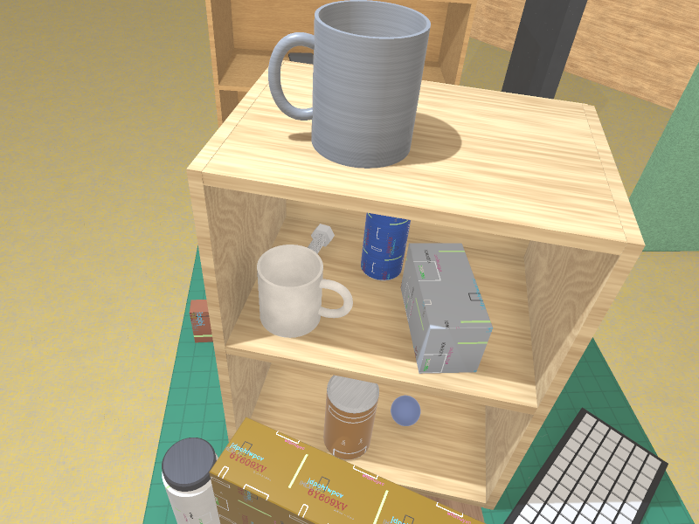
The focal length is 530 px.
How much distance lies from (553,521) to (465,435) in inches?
5.95

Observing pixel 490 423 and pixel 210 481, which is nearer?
pixel 210 481

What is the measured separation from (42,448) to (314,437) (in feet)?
3.456

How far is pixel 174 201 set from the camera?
2271mm

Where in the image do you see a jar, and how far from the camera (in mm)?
[190,481], 547 mm

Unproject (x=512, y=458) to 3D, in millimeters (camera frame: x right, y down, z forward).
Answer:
(188, 227, 612)

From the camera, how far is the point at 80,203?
7.259 feet

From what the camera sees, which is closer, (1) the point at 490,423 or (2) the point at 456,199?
(2) the point at 456,199

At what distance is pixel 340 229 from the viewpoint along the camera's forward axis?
0.741m

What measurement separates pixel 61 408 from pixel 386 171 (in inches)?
56.83

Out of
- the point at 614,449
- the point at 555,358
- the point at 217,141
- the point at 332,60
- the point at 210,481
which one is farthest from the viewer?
the point at 614,449

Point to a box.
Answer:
[444,309]

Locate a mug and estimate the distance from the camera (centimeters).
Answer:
(360, 80), 40.0 centimeters

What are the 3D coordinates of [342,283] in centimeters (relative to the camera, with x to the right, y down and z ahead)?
(-0.8, 2.7, 66.1)

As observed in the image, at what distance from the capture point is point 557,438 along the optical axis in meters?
0.783

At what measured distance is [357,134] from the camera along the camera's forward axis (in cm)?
42.9

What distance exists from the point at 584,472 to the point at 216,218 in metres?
0.606

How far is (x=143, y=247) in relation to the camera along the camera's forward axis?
6.687 feet

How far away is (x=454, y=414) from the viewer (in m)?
0.787

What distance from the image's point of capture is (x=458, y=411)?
79.1cm

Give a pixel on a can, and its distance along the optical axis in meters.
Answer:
(349,417), 0.648 meters
